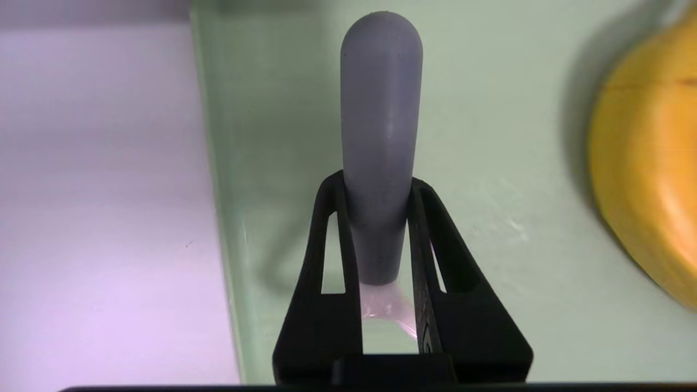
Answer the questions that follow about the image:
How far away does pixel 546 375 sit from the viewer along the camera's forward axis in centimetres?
20.5

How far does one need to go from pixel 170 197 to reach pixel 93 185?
3.9 cm

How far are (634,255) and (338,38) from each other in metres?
0.180

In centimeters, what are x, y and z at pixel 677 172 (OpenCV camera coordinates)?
(13.4, -1.0, 14.1)

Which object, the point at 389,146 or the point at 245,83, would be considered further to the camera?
the point at 245,83

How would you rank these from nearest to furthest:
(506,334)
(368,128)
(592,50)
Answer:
(506,334) < (368,128) < (592,50)

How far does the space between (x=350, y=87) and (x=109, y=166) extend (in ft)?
0.467

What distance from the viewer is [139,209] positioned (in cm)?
18.2

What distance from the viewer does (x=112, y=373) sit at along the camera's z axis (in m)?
0.206

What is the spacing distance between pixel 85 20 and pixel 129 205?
3.50 inches

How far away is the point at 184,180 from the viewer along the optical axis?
0.179 meters

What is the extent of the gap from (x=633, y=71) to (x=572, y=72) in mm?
24

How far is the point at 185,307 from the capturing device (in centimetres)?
19.6

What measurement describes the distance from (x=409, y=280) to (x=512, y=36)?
130 millimetres

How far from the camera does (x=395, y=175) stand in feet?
0.397

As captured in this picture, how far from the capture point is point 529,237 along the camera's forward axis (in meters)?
0.184

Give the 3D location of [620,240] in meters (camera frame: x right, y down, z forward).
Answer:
(0.137, 0.021, 0.175)

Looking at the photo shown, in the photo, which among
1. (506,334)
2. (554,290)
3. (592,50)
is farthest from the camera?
(554,290)

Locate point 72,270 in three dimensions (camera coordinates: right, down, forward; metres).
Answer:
(-0.151, 0.039, 0.190)

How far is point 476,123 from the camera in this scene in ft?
0.559

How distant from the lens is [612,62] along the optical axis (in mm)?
164

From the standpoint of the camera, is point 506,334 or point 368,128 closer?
point 506,334

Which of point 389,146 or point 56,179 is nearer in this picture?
point 389,146
